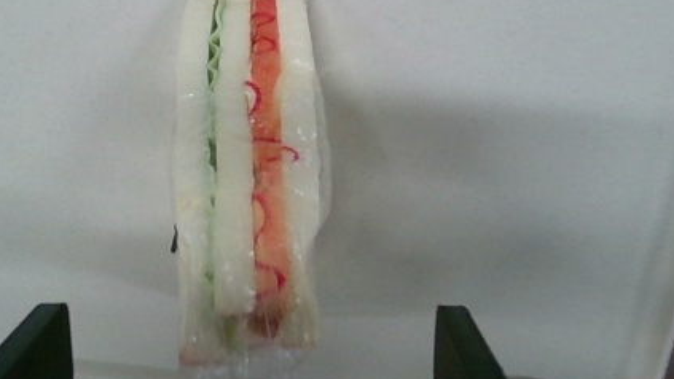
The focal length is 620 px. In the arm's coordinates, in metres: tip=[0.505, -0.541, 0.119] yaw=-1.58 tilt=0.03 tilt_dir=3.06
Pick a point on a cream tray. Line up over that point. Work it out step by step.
Cream tray: pixel (539, 77)
Spot straight below the gripper: (264, 268)
Gap right in the picture: about 0.115 m
Gap up in the picture: about 0.047 m
Picture right, in the arm's axes = (cos(yaw), sin(yaw)) = (cos(-1.58), sin(-1.58)) = (-0.009, -1.000)
Picture up, in the arm's axes = (-sin(yaw), cos(yaw)) = (1.000, -0.009)
Move = gap right * picture right + gap up * picture up = 0.115 * (-0.009, -1.000) + 0.047 * (1.000, -0.009) = (0.046, -0.115) m
Target = tip + move = (0.505, -0.541) + (0.046, -0.115) = (0.551, -0.656) m
Distance to move = sqrt(0.046^2 + (-0.115)^2) = 0.124 m
Lined up already (within 0.02 m)? 0.124 >= 0.02, so no
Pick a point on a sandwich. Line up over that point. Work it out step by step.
Sandwich: pixel (247, 172)
Spot straight below the gripper: (264, 268)
Gap right in the picture: about -0.005 m
Gap up in the picture: about 0.027 m
Picture right, in the arm's axes = (cos(yaw), sin(yaw)) = (cos(-1.58), sin(-1.58)) = (-0.009, -1.000)
Picture up, in the arm's axes = (-sin(yaw), cos(yaw)) = (1.000, -0.009)
Move = gap right * picture right + gap up * picture up = -0.005 * (-0.009, -1.000) + 0.027 * (1.000, -0.009) = (0.027, 0.005) m
Target = tip + move = (0.505, -0.541) + (0.027, 0.005) = (0.532, -0.536) m
Distance to move = sqrt(0.027^2 + 0.005^2) = 0.027 m
Lined up already (within 0.02 m)? 0.027 >= 0.02, so no
